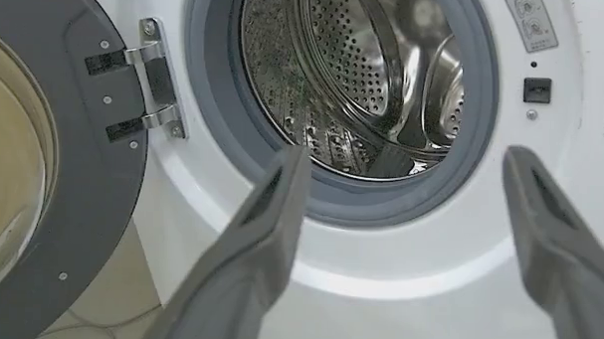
For this image, is the camera closer to the surface at 21,251 or not, when compared with the surface at 591,83?
No.
Guess how far the washing machine door seen at 81,38 is from the lens. A rough figure will do. Tell me briefly.
Close to 511 mm.
is the surface at 65,228 behind the surface at 388,132 depth-wise
No.
What's the camera's distance to the surface at 559,277? A rough figure will do. Answer in a sentence.
I'd estimate 75 mm.
Please give distance of the surface at 65,228 from the washing machine door seen at 81,38. A rough figure will do. Tell me briefly.
Looks like 190 mm.
closest to cam between the surface at 558,243 and the surface at 357,30? Tell me briefly.
The surface at 558,243, it seems.
How much distance lies between the surface at 591,83 and the surface at 388,132, point to point? A rough figure will do. Tell me briefly.
About 565 mm.
